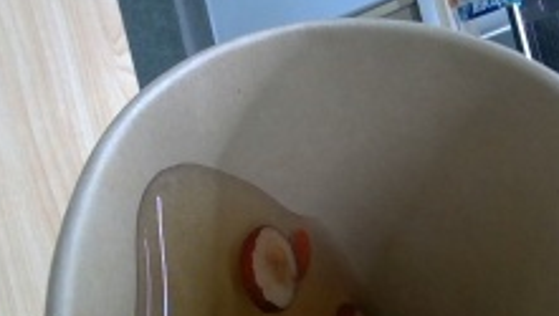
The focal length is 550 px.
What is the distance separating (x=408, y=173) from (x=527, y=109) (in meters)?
0.026

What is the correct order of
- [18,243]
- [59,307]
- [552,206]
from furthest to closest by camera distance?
[18,243]
[552,206]
[59,307]

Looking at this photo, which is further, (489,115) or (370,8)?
(370,8)

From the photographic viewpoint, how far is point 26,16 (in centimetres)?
42.1

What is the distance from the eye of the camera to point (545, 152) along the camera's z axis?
0.083m

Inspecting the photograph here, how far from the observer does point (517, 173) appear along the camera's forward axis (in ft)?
0.286

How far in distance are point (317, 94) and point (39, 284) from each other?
0.329m

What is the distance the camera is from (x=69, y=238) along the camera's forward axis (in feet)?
0.219

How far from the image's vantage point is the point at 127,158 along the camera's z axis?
0.077 m

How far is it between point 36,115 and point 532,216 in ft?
1.256

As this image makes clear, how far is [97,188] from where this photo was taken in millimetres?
71

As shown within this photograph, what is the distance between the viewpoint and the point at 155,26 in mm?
1559

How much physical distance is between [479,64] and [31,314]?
34.7 cm

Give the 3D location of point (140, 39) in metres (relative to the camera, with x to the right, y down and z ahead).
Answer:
(-0.365, -0.310, 1.491)

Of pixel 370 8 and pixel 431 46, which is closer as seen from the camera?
pixel 431 46

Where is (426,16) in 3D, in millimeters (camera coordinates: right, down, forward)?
(367, -351, 1400)

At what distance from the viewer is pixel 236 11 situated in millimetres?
1655

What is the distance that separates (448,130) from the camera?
93mm

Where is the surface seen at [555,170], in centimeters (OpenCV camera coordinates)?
(4.2, 0.2, 8.2)

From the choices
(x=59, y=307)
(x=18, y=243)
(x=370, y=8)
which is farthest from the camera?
(x=370, y=8)

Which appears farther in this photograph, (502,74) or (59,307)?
(502,74)

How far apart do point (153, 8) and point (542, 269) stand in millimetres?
1598

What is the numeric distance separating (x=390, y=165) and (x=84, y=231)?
5.8 cm
